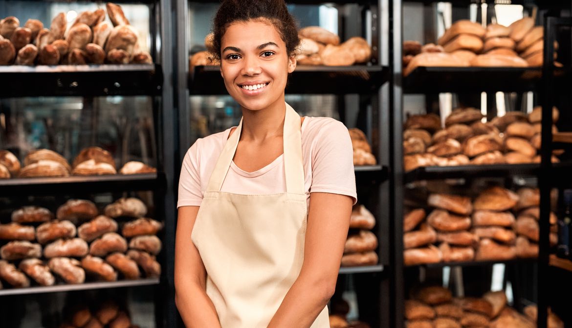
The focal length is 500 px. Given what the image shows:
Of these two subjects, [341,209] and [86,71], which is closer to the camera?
[341,209]

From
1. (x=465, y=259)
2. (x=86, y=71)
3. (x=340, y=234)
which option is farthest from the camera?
(x=465, y=259)

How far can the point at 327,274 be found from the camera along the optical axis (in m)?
1.02

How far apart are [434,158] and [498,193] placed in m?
0.45

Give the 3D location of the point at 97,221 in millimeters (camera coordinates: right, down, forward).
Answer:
(-812, 247, 2139)

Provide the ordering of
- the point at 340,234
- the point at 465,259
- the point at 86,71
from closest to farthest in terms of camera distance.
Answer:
1. the point at 340,234
2. the point at 86,71
3. the point at 465,259

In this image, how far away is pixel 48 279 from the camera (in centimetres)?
202

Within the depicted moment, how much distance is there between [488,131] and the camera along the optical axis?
2402 millimetres

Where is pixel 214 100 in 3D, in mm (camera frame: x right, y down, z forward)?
(-359, -320, 2496)

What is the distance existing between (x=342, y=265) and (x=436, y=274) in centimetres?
66

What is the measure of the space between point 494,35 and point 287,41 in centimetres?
164

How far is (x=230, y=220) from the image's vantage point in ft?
3.82

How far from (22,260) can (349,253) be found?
140 centimetres

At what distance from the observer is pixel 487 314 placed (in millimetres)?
2418

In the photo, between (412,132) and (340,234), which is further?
(412,132)

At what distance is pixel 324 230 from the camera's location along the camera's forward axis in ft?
3.36

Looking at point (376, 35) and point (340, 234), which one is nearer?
point (340, 234)

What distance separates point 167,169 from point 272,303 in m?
1.11

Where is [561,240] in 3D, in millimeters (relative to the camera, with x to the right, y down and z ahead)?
(1243, 346, 2248)

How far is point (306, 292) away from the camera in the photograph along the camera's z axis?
101 centimetres

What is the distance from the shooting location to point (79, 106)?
2.41 m

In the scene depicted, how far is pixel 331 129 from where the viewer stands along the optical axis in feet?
3.65

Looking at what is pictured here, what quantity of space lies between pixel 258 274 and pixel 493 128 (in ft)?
5.77
